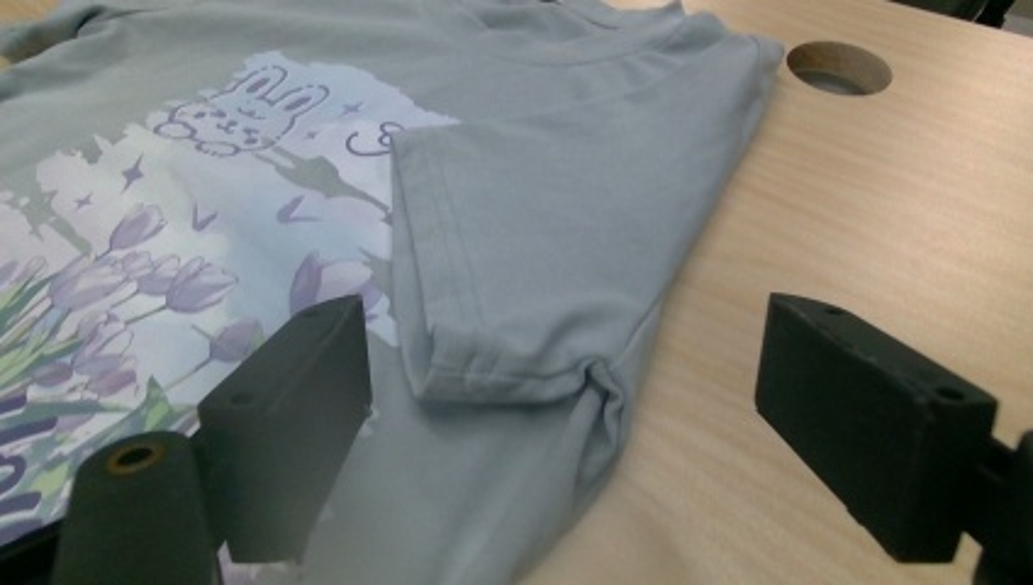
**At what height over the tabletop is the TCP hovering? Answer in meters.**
approx. 0.058 metres

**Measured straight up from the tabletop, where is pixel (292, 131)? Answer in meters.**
approx. 0.000 metres

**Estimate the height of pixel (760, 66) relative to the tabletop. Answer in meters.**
approx. 0.015 metres

